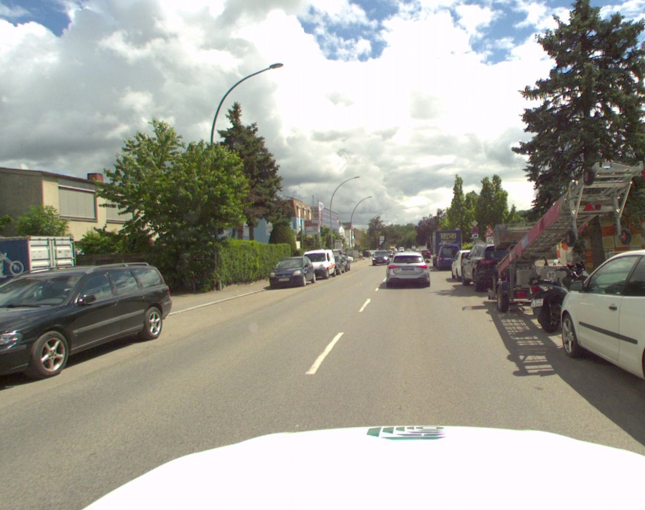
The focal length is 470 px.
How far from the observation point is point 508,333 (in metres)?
8.06

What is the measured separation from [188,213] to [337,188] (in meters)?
34.0

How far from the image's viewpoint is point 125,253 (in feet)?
73.9

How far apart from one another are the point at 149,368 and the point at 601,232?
1700 centimetres

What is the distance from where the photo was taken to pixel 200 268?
21.2 meters

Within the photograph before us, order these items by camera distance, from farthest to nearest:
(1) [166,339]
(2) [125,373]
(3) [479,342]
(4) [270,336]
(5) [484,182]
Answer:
(5) [484,182], (1) [166,339], (4) [270,336], (3) [479,342], (2) [125,373]

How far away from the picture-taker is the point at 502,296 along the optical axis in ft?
34.8

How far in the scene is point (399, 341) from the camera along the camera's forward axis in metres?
7.93

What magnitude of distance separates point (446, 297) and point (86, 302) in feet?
33.2

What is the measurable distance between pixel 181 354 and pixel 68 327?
1.59 m

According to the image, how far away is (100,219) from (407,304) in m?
23.4

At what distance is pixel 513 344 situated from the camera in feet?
23.1

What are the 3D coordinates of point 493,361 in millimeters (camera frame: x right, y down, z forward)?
(2281, 1394, 5962)

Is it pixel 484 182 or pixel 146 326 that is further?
pixel 484 182

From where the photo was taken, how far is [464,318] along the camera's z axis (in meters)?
10.1

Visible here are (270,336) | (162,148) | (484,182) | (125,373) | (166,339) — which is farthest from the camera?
(484,182)

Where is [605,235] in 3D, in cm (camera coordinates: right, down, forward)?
(1252, -81, 1909)

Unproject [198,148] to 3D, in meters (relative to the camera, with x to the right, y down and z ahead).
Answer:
(-5.48, -4.84, 22.98)

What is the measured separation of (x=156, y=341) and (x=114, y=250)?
14679mm

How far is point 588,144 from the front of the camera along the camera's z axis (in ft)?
57.5

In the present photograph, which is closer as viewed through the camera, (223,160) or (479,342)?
(479,342)

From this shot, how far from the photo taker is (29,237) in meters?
22.8

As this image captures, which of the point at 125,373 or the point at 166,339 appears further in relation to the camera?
the point at 166,339
